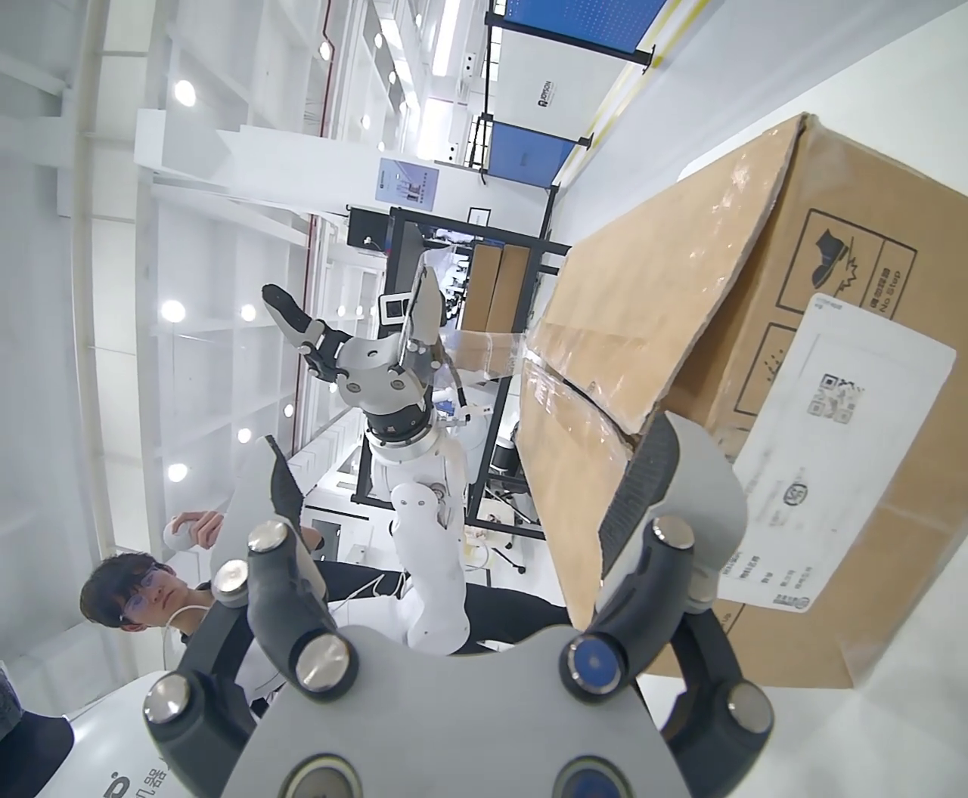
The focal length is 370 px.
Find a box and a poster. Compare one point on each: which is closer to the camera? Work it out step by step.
Box: at (681, 308), depth: about 15.0 cm
Poster: at (404, 184), depth: about 338.6 cm
Compare the depths: 15.0 < 338.6
Closer: box
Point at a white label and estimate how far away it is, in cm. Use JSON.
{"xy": [858, 383], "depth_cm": 13.3}
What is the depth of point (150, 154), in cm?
297.4
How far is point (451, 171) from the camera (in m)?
3.337
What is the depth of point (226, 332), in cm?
422.1
